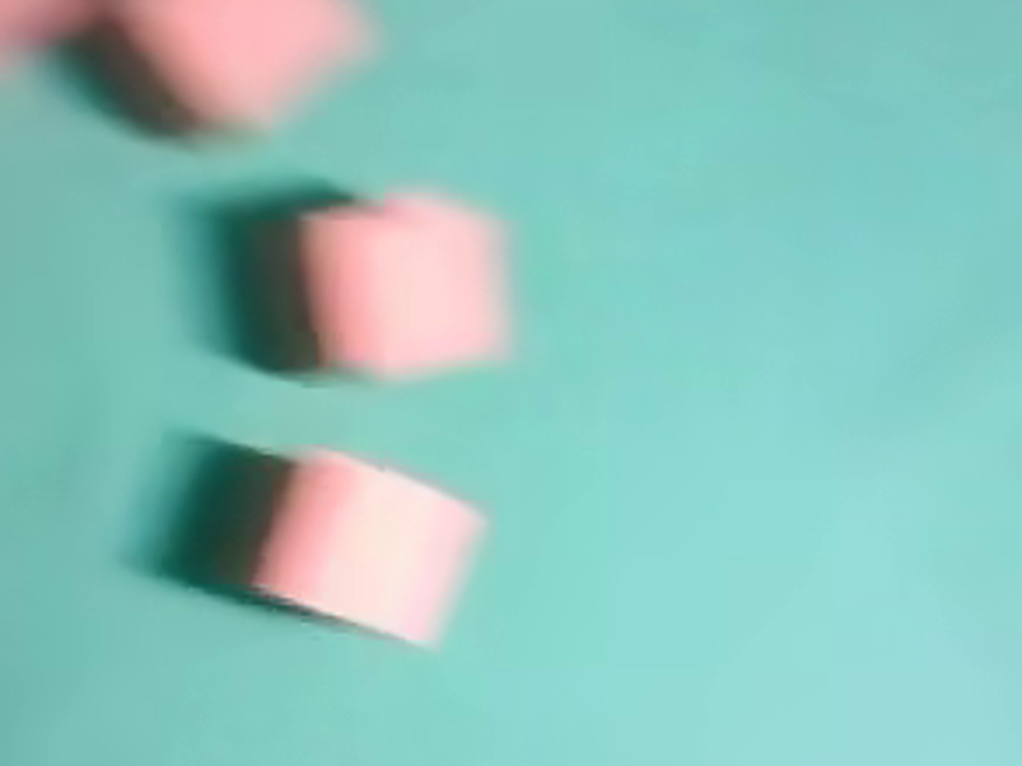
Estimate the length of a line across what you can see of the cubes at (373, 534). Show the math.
Actual size: about 3.0 cm
Opposite edges: (343, 619), (395, 474)
Apparent size = sqrt((395 - 343)^2 + (619 - 474)^2) = 154 px
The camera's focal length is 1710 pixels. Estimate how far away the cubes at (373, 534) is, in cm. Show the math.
Distance = focal length * actual size / apparent size = 1710 * 3.0 / 154 = 33.3 cm
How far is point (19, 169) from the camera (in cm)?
32.7
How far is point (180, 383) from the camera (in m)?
0.34
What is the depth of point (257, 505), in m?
0.35
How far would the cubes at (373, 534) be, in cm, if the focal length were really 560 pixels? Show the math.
Distance = focal length * actual size / apparent size = 560 * 3.0 / 154 = 10.9 cm
